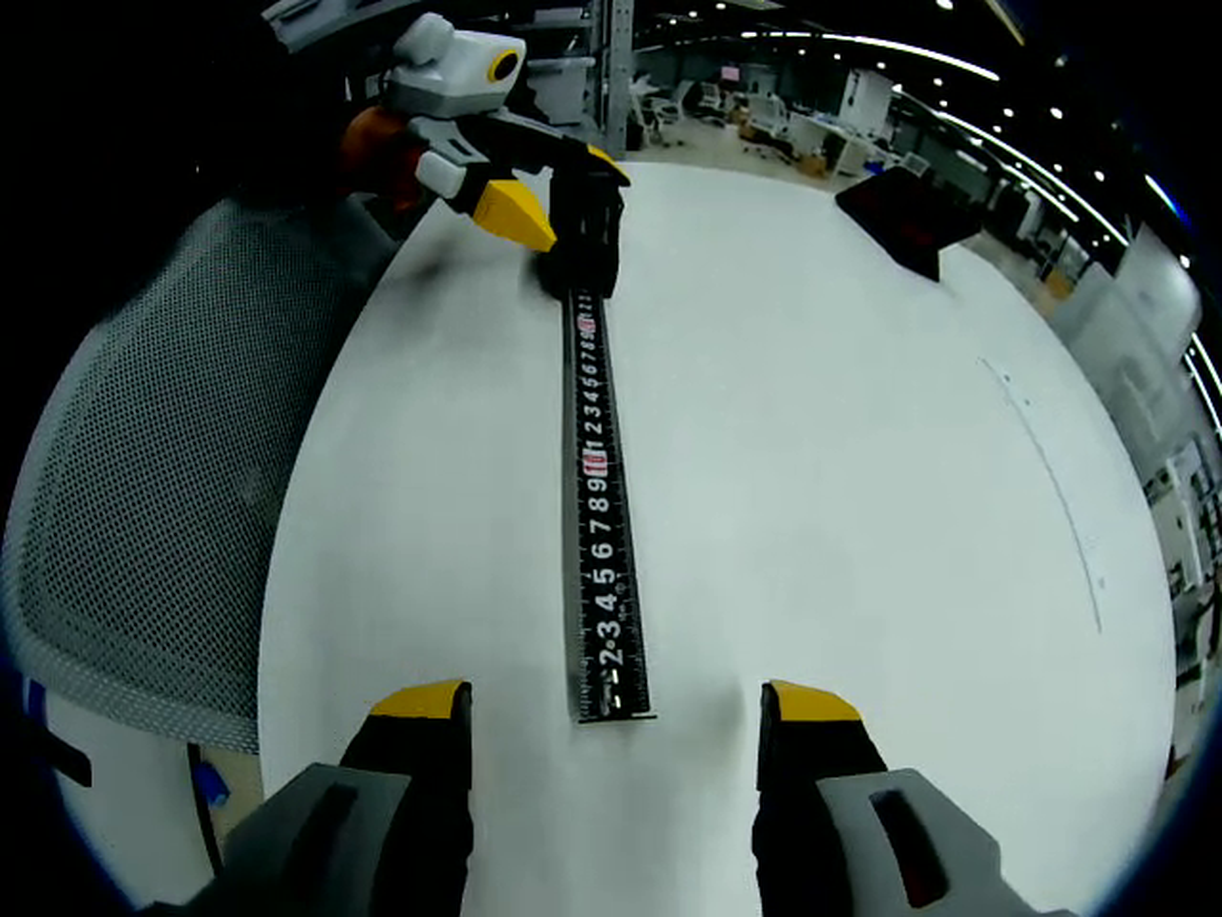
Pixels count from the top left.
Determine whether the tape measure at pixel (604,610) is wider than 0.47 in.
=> yes
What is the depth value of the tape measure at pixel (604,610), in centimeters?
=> About 13.8 cm from the camera.
